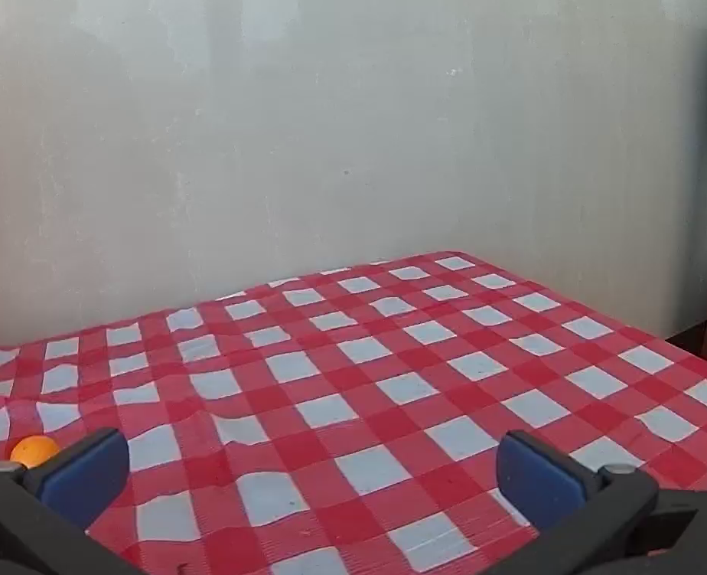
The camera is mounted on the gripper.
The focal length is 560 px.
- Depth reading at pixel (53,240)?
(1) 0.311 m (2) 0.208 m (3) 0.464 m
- 3
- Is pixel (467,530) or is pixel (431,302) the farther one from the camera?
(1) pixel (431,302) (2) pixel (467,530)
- 1
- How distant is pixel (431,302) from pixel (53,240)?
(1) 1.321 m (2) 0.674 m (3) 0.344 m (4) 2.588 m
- 3
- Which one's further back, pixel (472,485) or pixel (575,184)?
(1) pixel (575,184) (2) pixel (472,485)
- 1
